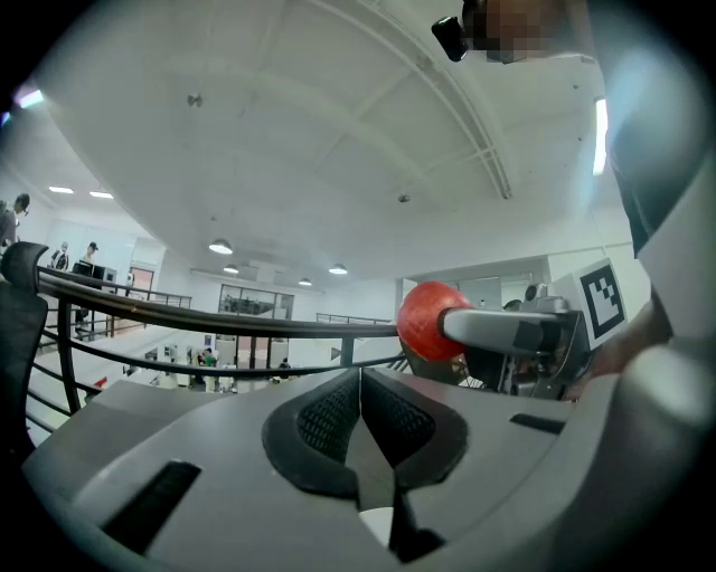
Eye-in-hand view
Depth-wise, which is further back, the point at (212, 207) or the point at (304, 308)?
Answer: Seen from the camera, of the point at (212, 207) and the point at (304, 308) the further one is the point at (304, 308).
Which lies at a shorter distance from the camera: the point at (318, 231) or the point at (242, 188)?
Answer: Of the point at (318, 231) and the point at (242, 188), the camera is closer to the point at (242, 188).
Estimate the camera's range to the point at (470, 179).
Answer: The z-distance from the camera to the point at (470, 179) is 2.50 m.
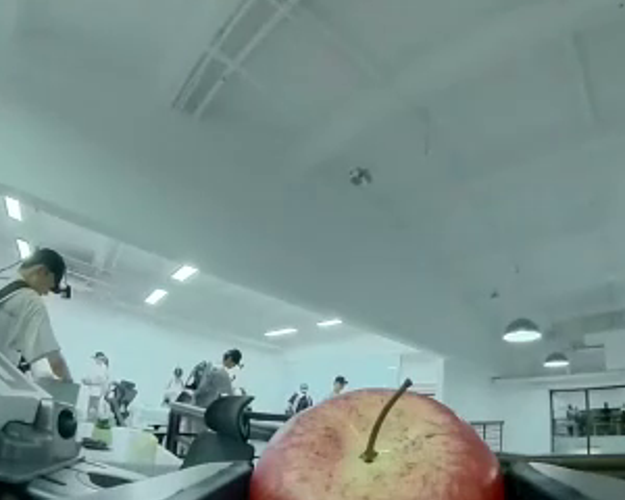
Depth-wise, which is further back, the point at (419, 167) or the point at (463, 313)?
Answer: Seen from the camera, of the point at (419, 167) and the point at (463, 313) the further one is the point at (463, 313).
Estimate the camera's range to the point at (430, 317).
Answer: The z-distance from the camera to the point at (430, 317) is 4.41 m.
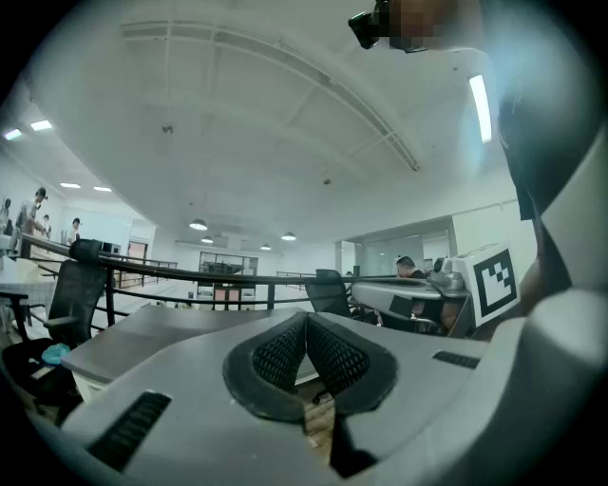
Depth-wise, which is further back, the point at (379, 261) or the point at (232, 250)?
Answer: Seen from the camera, of the point at (379, 261) and the point at (232, 250) the further one is the point at (232, 250).
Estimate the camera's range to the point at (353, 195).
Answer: The z-distance from the camera to the point at (353, 195) is 4.18 m.
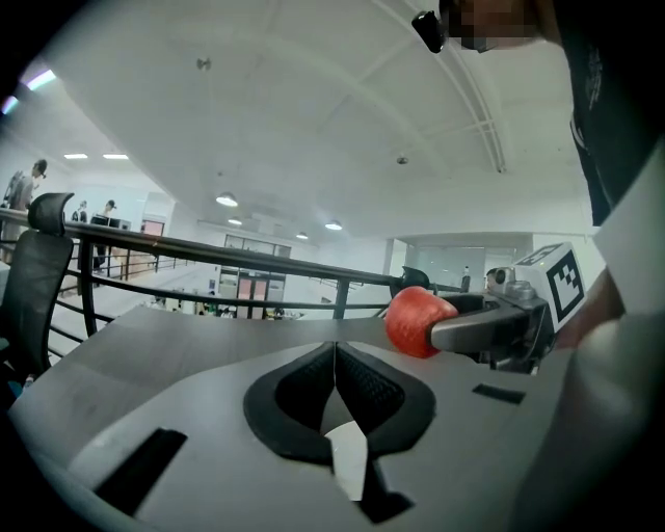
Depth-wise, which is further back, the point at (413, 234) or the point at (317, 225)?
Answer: Seen from the camera, of the point at (413, 234) and the point at (317, 225) the further one is the point at (317, 225).
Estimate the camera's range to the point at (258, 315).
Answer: The z-distance from the camera to the point at (258, 315) is 7.59 m.
